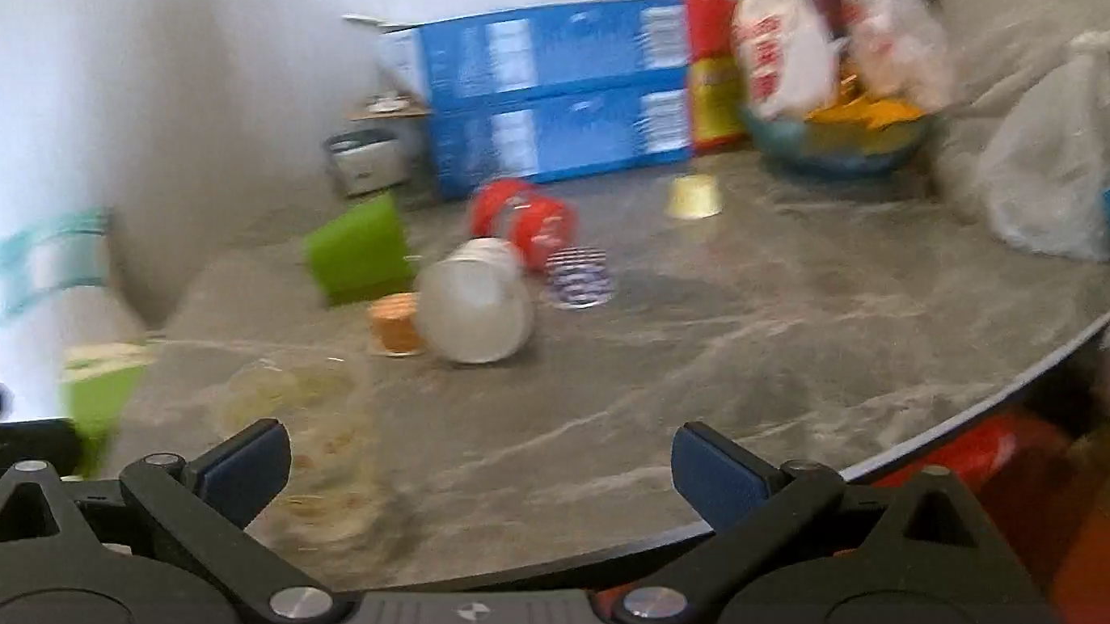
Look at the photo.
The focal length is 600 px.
Q1. In the robot's view, is the striped cup located at 579,278 narrower than 0.09 m?
A1. yes

Q2. As the camera sees it, how much left or right, up or down, and forward or back does the white cup located at 478,306 need to travel to get to the striped cup located at 579,278? Give it in m.
A2. 0.071 m to the right; 0.018 m up; 0.054 m forward

